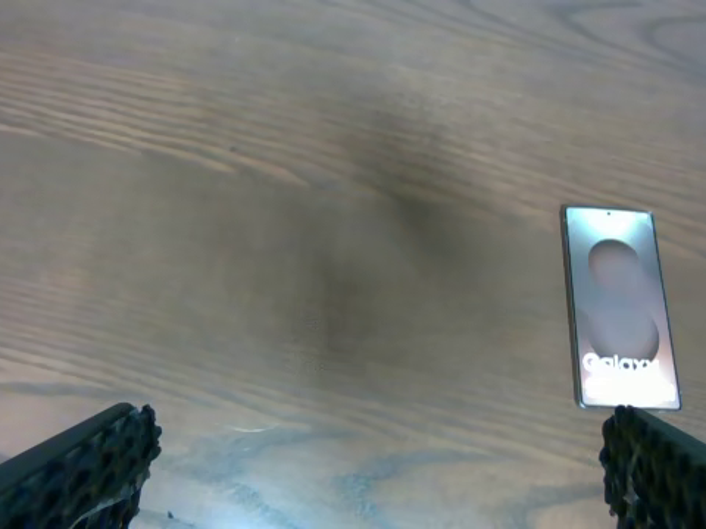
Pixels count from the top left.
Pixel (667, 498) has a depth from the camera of 3.0in.
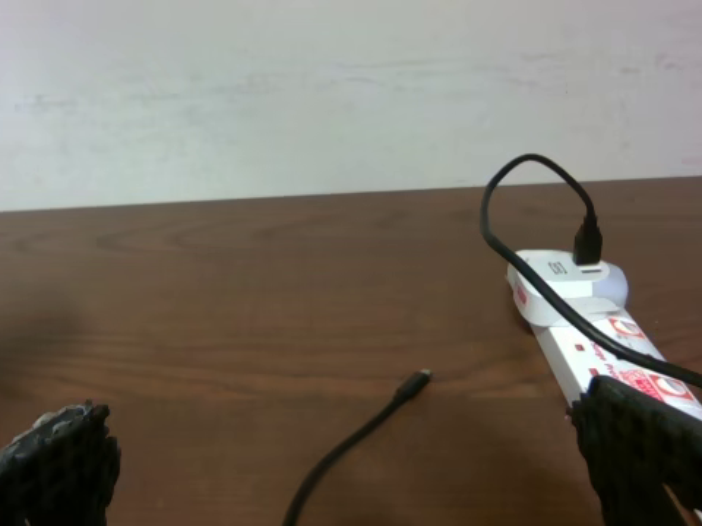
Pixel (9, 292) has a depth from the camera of 17.8in.
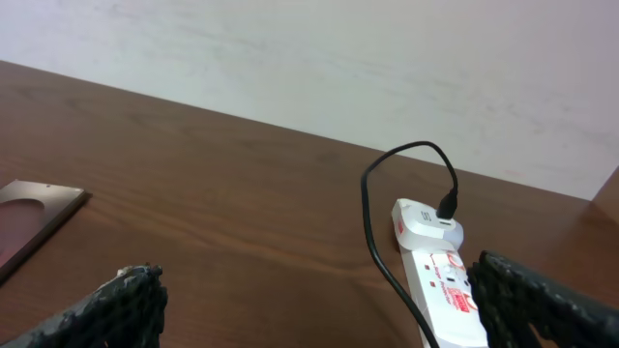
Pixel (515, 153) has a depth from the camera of 23.4in.
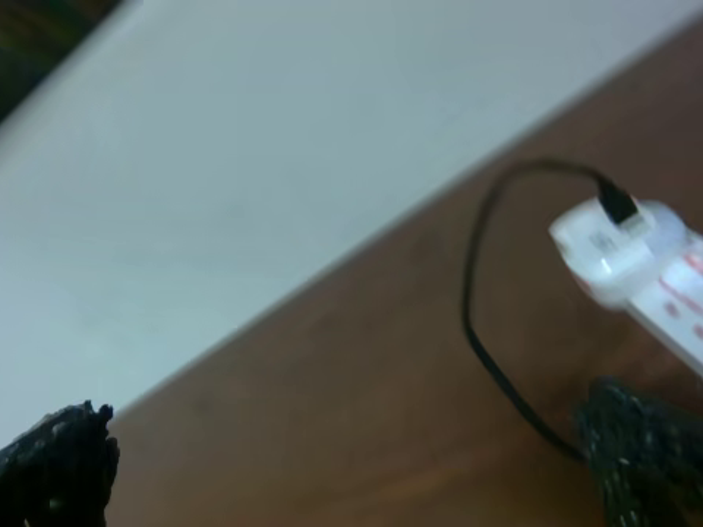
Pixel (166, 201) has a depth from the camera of 21.9in.
